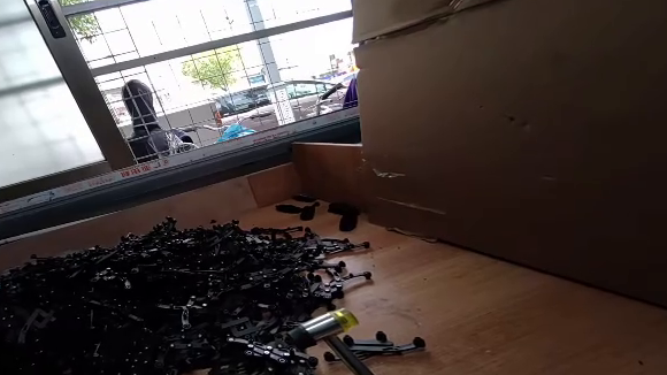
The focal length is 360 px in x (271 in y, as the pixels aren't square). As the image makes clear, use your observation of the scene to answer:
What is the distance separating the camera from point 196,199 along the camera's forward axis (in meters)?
0.884

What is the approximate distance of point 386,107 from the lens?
0.697m

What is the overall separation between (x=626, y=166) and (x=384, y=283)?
305 mm

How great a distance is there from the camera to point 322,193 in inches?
38.82

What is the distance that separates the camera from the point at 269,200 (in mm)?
1030

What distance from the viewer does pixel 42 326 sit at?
39.3 cm

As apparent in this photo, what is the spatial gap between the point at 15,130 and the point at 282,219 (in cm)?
71.9

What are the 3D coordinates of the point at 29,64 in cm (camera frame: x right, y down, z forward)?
(-66.0, -39.0, 67.4)

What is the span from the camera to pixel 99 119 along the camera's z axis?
746 mm

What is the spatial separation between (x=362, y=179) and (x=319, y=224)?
15.6 centimetres

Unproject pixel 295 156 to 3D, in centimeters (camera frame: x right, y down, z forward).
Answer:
(-10.1, -11.4, 105.3)

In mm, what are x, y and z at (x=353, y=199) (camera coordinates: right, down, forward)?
(39, 35, 881)

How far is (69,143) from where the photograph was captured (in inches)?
29.35

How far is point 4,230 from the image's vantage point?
0.645 meters

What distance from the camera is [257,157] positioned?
98.2 cm

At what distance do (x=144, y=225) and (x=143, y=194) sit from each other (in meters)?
0.107

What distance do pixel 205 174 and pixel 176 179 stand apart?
0.080 metres

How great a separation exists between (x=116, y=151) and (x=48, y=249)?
0.378 meters
